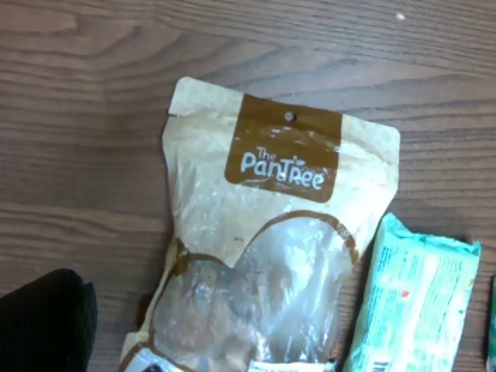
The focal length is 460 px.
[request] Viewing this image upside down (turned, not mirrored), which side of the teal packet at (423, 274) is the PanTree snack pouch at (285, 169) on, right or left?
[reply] right
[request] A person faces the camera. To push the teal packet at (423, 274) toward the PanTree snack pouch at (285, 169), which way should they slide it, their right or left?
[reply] right
